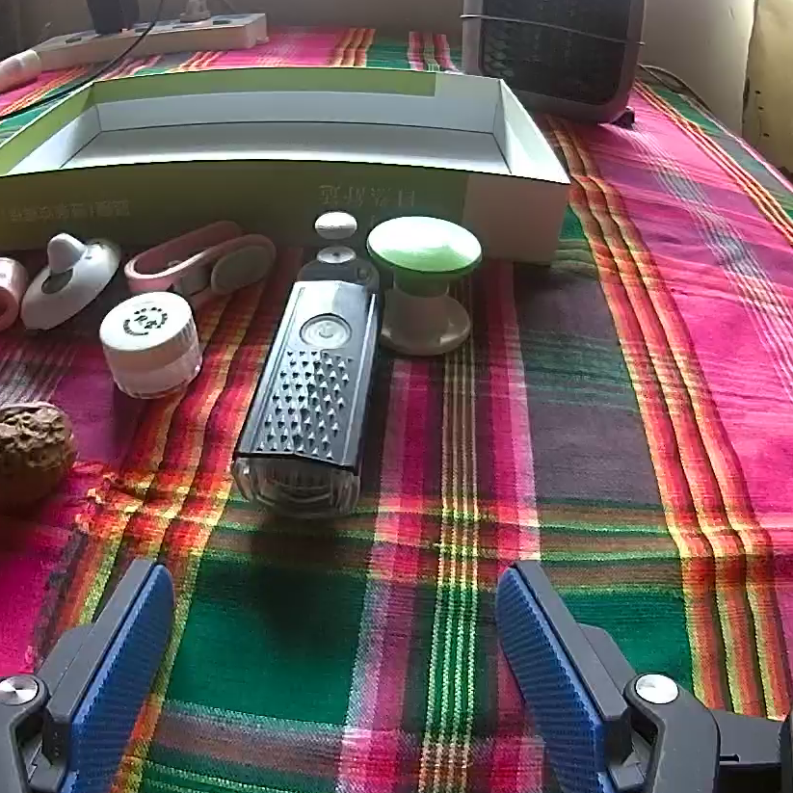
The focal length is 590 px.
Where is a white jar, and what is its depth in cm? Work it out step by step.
Location: (149, 347)
Endpoints: (105, 357), (196, 332)
Span in pixels = sqrt((196 - 105)**2 + (357 - 332)**2) = 94 px
Real span ~ 2.6 cm
Distance = focal length * real span / span in pixels = 590 * 2.6 / 94 = 16.3 cm
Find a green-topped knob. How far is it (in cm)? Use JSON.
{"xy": [421, 279], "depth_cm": 15.8}
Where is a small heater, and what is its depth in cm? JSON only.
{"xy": [555, 18], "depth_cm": 28.6}
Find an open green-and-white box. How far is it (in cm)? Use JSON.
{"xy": [269, 160], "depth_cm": 18.7}
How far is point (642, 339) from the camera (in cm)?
18.3
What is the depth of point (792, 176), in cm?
56.1
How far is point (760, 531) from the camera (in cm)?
12.8
